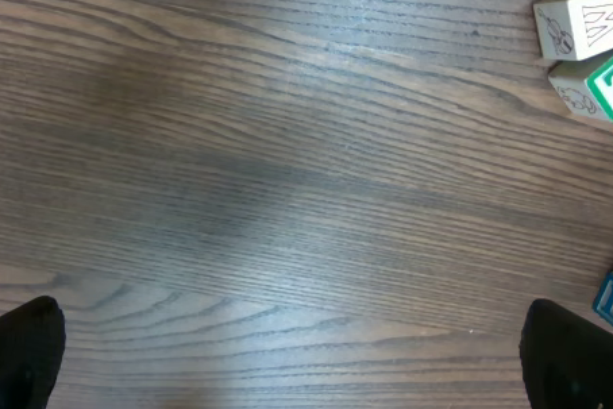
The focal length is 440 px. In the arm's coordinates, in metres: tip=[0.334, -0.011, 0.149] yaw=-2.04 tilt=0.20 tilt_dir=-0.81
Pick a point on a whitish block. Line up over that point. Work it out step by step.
Whitish block: pixel (583, 23)
Going straight down, the gripper lands at: (265, 154)
Offset right in the picture ≈ 0.151 m
Offset up in the picture ≈ 0.071 m
Picture right, in the arm's axes = (cos(yaw), sin(yaw)) = (cos(-2.04), sin(-2.04)) = (-0.452, -0.892)
Picture up, in the arm's axes = (-sin(yaw), cos(yaw)) = (0.892, -0.452)
Move = offset right × picture right + offset up × picture up = 0.151 × (-0.452, -0.892) + 0.071 × (0.892, -0.452) = (-0.005, -0.167) m
Target = tip + move = (0.334, -0.011) + (-0.005, -0.167) = (0.329, -0.178) m
Length of the move = √((-0.005)² + (-0.167)²) = 0.167 m
Already lined up (within 0.02 m)? 0.167 ≥ 0.02, so no
